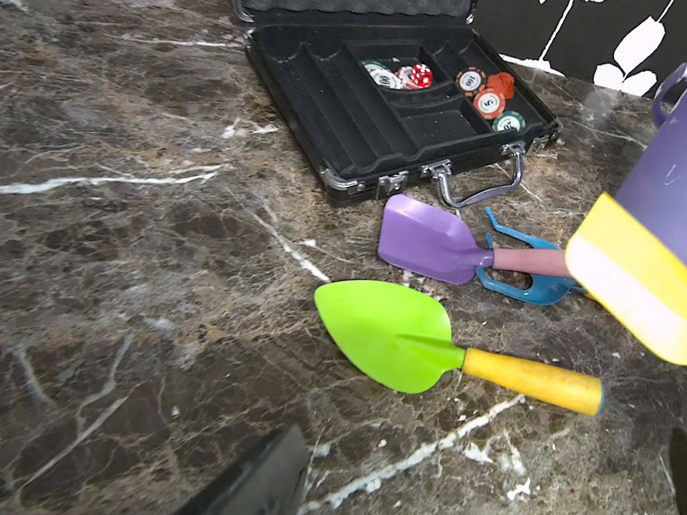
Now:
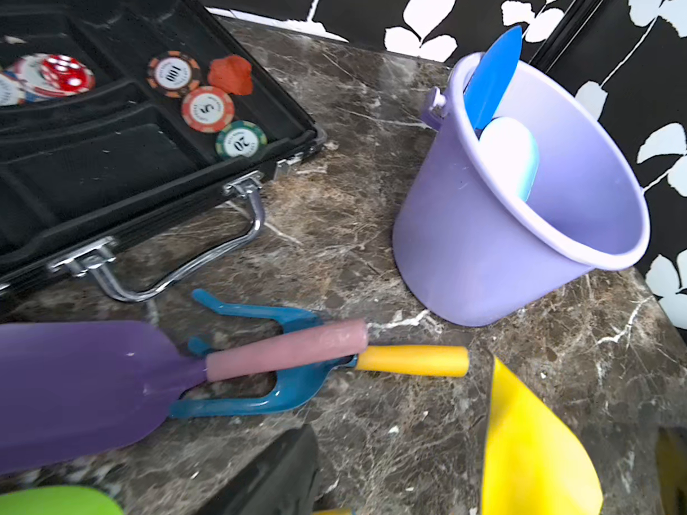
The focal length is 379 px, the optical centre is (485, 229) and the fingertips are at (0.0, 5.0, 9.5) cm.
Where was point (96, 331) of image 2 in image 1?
[438, 213]
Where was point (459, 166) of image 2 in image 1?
out of view
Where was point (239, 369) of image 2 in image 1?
[513, 264]
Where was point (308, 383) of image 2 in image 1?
[552, 293]
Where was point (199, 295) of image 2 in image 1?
[488, 212]
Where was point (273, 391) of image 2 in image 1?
[529, 289]
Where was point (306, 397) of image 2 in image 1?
[553, 301]
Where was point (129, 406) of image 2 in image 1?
[450, 265]
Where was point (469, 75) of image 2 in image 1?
out of view
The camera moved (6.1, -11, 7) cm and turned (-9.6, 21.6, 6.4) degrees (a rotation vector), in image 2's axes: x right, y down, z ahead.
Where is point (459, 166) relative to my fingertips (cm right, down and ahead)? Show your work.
Match in image 1: out of view, so can't triangulate
Depth ≈ 27.5 cm
Right of the camera ≈ -1.8 cm
Down from the camera ≈ -4.3 cm
From the fingertips = (right, down, depth) - fingertips = (-1.8, -4.3, 27.5) - (0.0, 5.0, 9.5) = (-1.8, -9.3, 18.0) cm
If I closed now, would that point be between the fingertips? no
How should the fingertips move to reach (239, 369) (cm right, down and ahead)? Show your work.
Match in image 1: (513, 264)
Lens distortion: small
With the camera's turn undone = (513, 264) rotated by (9.6, -21.6, -6.4) degrees = (367, 205)
Parallax in y = 205 - 369 = -164 px
Pixels from centre = 205 - 229 = -24 px
Depth = (focal length · move down - pixels from centre · move ahead) / parallax = (379 · (-11) - (-24) · 7) / (-164) = (-4169 - (-168)) / (-164) = -4001 / (-164) = 24.4 cm
Right of the camera ≈ -15.8 cm
Down from the camera ≈ 8.5 cm
From the fingertips = (right, down, depth) - fingertips = (-15.8, 8.5, 24.4) - (0.0, 5.0, 9.5) = (-15.8, 3.5, 14.9) cm
If I closed now, would that point be between the fingertips? no
